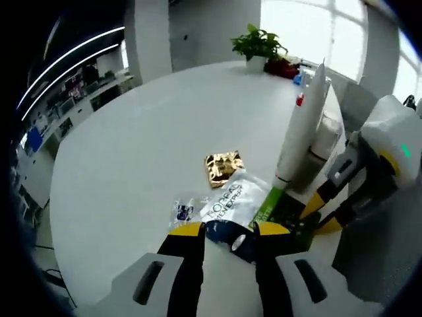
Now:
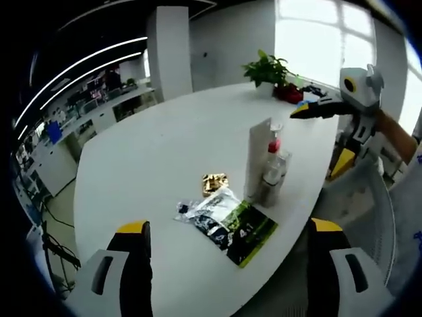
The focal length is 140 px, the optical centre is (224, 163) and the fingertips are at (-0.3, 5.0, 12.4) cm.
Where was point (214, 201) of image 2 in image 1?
[231, 193]
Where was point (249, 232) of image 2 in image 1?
[292, 232]
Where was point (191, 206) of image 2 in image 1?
[195, 206]
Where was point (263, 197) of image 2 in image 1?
[304, 178]
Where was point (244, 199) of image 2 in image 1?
[273, 185]
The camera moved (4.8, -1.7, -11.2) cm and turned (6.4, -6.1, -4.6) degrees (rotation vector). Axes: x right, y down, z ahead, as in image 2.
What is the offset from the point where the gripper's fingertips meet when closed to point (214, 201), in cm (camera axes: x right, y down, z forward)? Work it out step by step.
Same point in image 1: (231, 193)
Lens distortion: small
With the camera's turn undone = (231, 193) rotated by (-6.4, 6.1, 4.6) degrees = (243, 211)
Shift in x = 243 - 214 = 29 px
Pixels from centre = 243 - 224 = 19 px
Depth = (focal length * move right - pixels from centre * move ahead) / shift = (140 * 4.8 - 19 * (-11.2)) / 29 = (672 - (-212.8)) / 29 = 884.8 / 29 = 30.5 cm
Right of the camera: about -2.2 cm
Down from the camera: about 8.5 cm
Offset = (right, down, depth) - fingertips = (-2.2, 8.5, 30.5) - (-0.3, 5.0, 12.4) = (-1.9, 3.5, 18.1) cm
Would the fingertips close on that exact spot? no
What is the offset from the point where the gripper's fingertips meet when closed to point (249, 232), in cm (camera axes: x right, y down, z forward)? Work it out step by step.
Same point in image 1: (292, 232)
Lens distortion: too large to triangulate
Depth: about 24.4 cm
Right of the camera: about 4.9 cm
Down from the camera: about 13.5 cm
Offset = (right, down, depth) - fingertips = (4.9, 13.5, 24.4) - (-0.3, 5.0, 12.4) = (5.2, 8.5, 12.0) cm
Would the fingertips close on that exact spot? no
